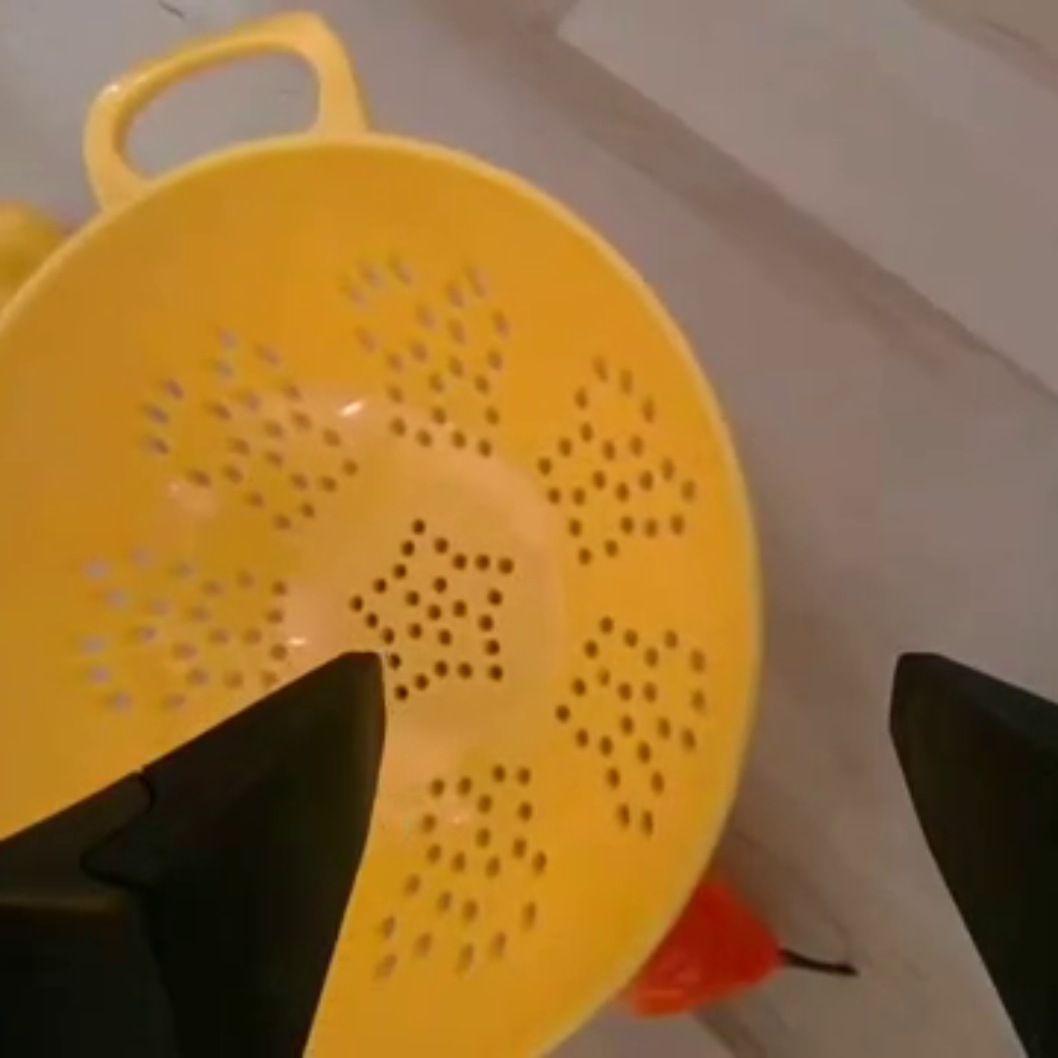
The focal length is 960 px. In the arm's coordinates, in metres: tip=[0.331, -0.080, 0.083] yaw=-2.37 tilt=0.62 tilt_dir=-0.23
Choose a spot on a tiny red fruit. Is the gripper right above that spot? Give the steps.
Tiny red fruit: at (709, 947)
Going straight down, the gripper lands at: (710, 701)
Error right in the image ≈ -0.009 m
Error up in the image ≈ -0.043 m
Image right, in the arm's axes = (cos(yaw), sin(yaw)) = (cos(-2.37), sin(-2.37)) = (-0.717, -0.697)
Image up, in the arm's axes = (-sin(yaw), cos(yaw)) = (0.697, -0.717)
Move = error right × image right + error up × image up = -0.009 × (-0.717, -0.697) + (-0.043) × (0.697, -0.717) = (-0.024, 0.037) m
New position = tip + move = (0.331, -0.080) + (-0.024, 0.037) = (0.307, -0.043) m
Length of the move = √((-0.024)² + 0.037²) = 0.044 m
Lined up (within 0.02 m)? 0.044 ≥ 0.02, so no
